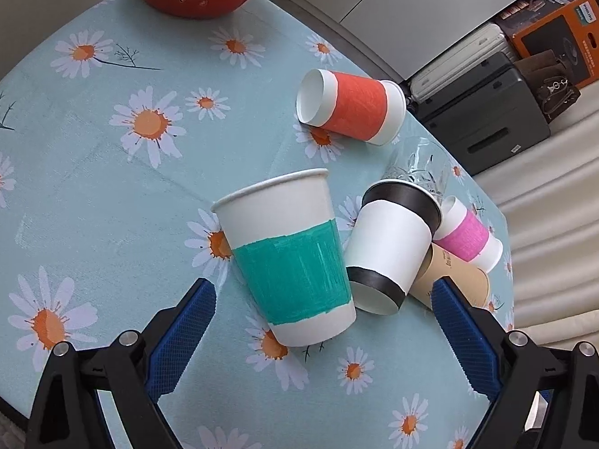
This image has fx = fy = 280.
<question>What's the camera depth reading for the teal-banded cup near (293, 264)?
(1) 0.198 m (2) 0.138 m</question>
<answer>2</answer>
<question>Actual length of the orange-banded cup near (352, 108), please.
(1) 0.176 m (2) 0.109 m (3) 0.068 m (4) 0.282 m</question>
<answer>2</answer>
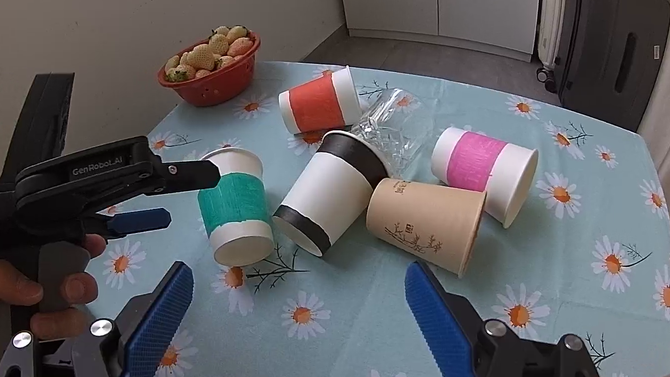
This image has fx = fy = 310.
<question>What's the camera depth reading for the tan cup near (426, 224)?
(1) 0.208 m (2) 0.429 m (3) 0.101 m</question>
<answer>1</answer>
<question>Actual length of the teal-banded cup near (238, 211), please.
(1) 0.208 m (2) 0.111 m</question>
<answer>2</answer>
